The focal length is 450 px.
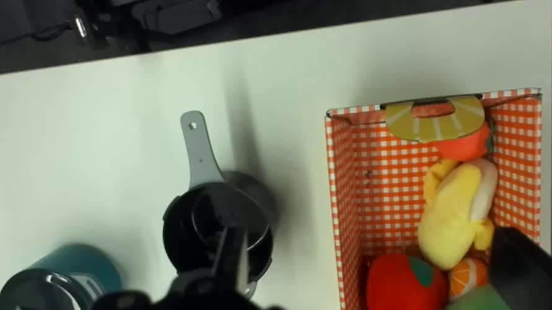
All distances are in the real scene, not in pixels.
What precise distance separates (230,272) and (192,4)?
1086 millimetres

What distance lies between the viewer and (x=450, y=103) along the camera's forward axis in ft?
1.262

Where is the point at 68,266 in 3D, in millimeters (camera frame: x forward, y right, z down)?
(498, -230, 124)

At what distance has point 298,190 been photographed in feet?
1.720

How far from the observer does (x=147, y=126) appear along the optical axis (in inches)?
20.82

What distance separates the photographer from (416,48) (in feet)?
1.579

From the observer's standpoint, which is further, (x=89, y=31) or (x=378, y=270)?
(x=378, y=270)

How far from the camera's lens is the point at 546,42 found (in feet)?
1.524

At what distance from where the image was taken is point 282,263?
1.784ft

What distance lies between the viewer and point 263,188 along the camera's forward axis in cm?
52.1

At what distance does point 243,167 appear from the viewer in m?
0.526

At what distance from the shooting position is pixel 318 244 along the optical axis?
1.753 feet

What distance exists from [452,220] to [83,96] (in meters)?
0.427

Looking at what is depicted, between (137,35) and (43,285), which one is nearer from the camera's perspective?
(43,285)

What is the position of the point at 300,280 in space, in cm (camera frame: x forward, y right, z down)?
(54.5, 2.9, 15.4)

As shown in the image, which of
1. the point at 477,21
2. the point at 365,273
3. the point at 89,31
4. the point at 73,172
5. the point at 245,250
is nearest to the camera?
the point at 245,250

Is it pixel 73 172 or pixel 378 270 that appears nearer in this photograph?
pixel 378 270

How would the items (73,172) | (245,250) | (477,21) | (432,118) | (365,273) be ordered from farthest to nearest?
(73,172)
(365,273)
(477,21)
(432,118)
(245,250)

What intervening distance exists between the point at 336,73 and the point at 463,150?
154 millimetres

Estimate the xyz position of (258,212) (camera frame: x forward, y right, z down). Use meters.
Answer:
(0.490, -0.019, 0.063)

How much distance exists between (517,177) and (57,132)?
1.643 feet

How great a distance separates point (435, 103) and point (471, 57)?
129mm

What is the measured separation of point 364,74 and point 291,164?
128 millimetres
